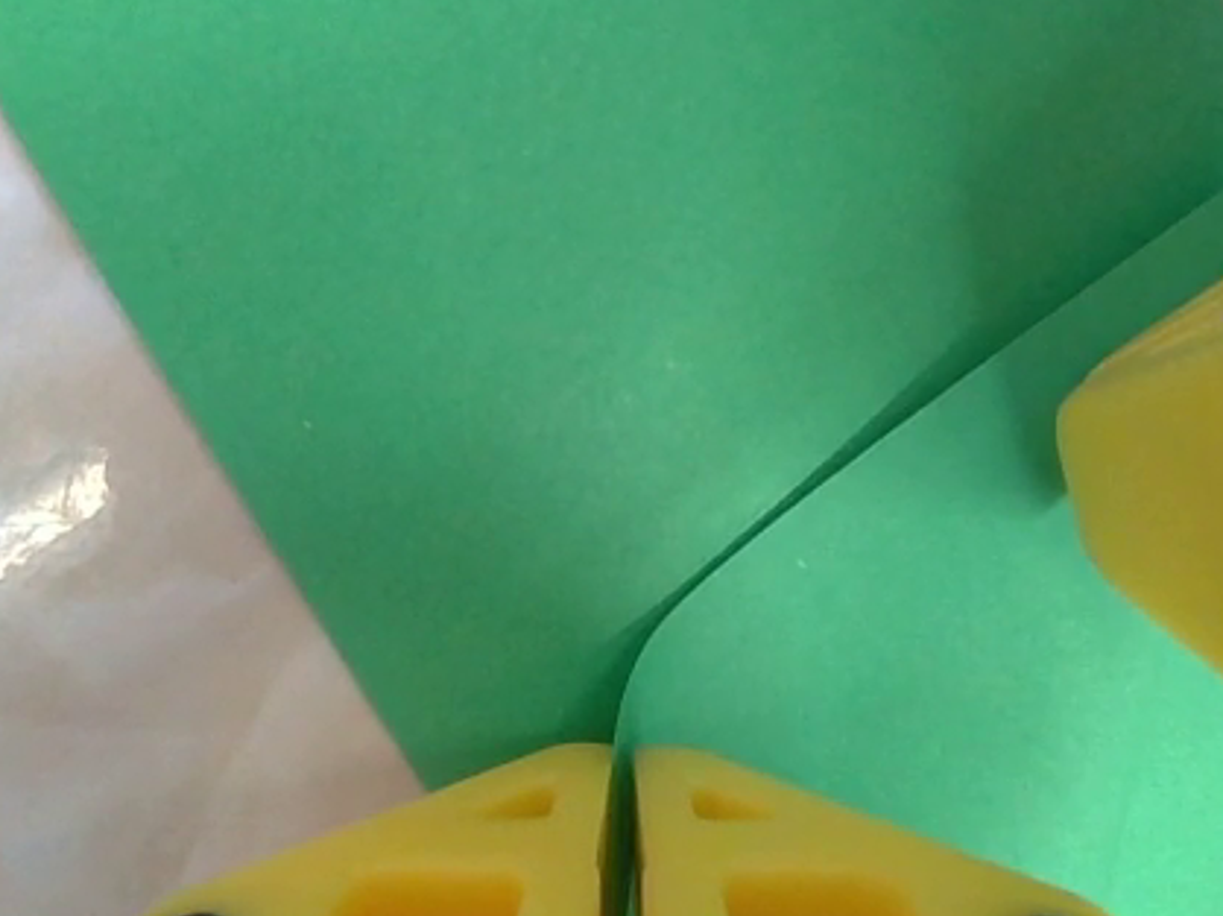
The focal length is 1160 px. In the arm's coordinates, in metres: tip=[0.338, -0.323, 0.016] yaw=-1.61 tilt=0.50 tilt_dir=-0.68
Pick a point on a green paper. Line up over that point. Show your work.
Green paper: at (560, 83)
Where the gripper would land: (625, 797)
Gap right in the picture ≈ -0.006 m
Gap up in the picture ≈ 0.057 m
Picture right, in the arm's axes = (cos(yaw), sin(yaw)) = (cos(-1.61), sin(-1.61)) = (-0.039, -0.999)
Picture up, in the arm's axes = (-sin(yaw), cos(yaw)) = (0.999, -0.039)
Move = gap right × picture right + gap up × picture up = -0.006 × (-0.039, -0.999) + 0.057 × (0.999, -0.039) = (0.057, 0.004) m
Goal = tip + move = (0.338, -0.323) + (0.057, 0.004) = (0.395, -0.319) m
Length of the move = √(0.057² + 0.004²) = 0.057 m
Lined up before the move (within 0.02 m)? 0.057 ≥ 0.02, so no
